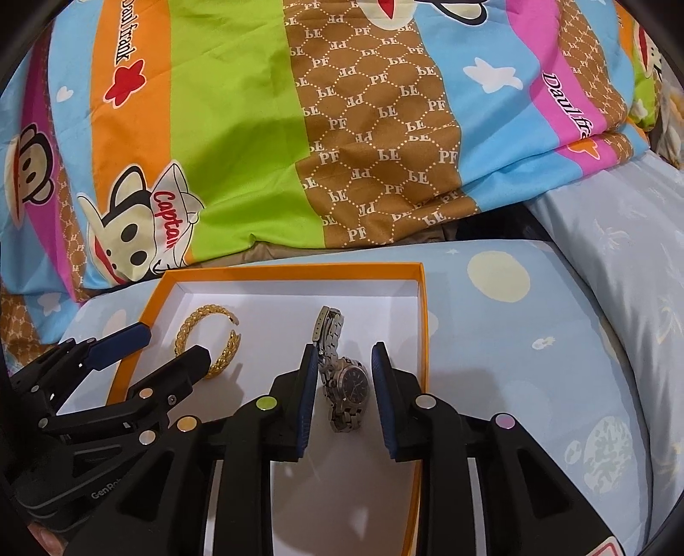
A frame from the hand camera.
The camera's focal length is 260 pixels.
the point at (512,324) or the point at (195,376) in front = point at (195,376)
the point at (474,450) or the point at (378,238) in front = point at (474,450)
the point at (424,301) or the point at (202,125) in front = point at (424,301)
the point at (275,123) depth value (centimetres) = 20.8
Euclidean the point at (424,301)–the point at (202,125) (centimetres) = 26.0
